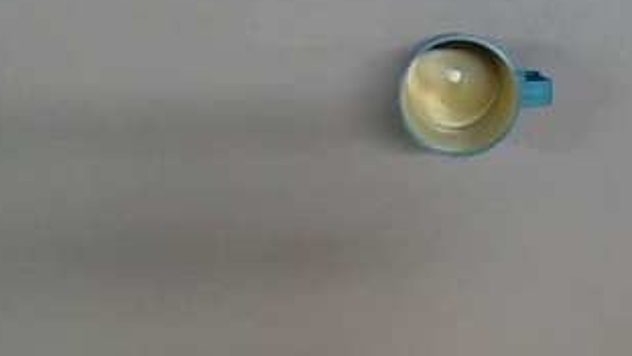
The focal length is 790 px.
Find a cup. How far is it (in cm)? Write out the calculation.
Pixel: (462, 94)
Edge pixels: (435, 152), (500, 49)
Span in pixels = √((500 − 435)² + (152 − 49)²) = 122 px
Real span ≈ 9.0 cm
Depth = focal length × real span ÷ span in pixels = 790 × 9.0 ÷ 122 = 58.3 cm
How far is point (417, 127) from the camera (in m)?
0.596
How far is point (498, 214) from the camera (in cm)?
64.3
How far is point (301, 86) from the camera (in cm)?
61.4
